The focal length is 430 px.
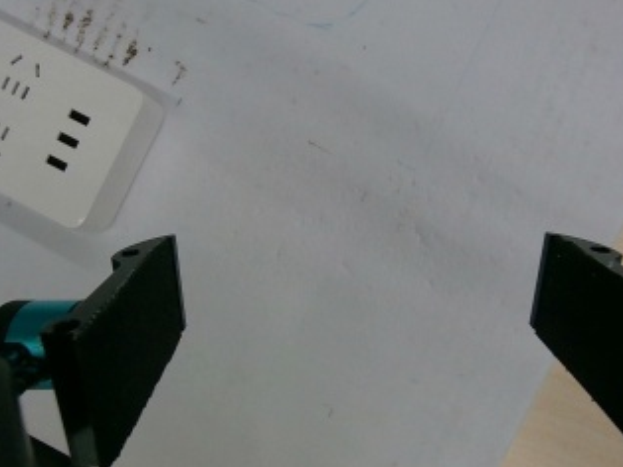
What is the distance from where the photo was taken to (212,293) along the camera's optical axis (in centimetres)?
26.0

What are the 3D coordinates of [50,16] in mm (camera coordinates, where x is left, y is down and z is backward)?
(163, -136, -267)

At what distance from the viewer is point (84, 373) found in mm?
64

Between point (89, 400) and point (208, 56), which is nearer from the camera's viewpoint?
point (89, 400)

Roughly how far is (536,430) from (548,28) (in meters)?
0.24

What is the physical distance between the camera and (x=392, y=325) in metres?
0.25

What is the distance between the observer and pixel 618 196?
0.820ft

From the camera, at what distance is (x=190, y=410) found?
10.19 inches

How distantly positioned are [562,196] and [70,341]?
0.27m

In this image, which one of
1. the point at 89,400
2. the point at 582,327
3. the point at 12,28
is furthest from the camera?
the point at 12,28

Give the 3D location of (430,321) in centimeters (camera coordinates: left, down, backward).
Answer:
(-7.0, 5.2, -25.3)

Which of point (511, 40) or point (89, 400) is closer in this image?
point (89, 400)

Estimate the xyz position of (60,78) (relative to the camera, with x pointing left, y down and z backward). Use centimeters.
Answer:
(13.9, -8.6, -23.7)

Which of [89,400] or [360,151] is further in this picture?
[360,151]

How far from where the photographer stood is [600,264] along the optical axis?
82mm

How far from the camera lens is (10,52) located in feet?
0.78

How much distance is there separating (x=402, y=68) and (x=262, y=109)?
8.8cm

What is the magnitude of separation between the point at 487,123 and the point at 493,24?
0.197 feet

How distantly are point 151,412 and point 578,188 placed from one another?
0.29 m

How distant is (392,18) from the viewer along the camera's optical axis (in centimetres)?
25.8

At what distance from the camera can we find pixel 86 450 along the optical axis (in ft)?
0.22

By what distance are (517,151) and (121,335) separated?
24.5cm

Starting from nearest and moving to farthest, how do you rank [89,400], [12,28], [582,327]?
[89,400] < [582,327] < [12,28]
